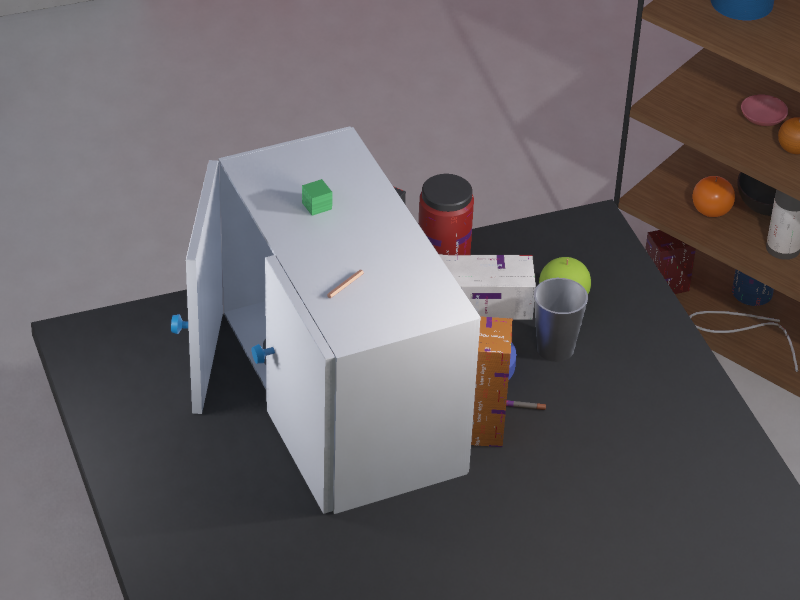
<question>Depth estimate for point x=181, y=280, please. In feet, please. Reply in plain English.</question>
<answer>15.3 feet or so.</answer>
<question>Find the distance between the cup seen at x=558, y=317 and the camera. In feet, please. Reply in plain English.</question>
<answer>Somewhere near 10.9 feet.</answer>
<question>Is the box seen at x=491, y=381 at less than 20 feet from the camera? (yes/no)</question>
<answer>yes</answer>
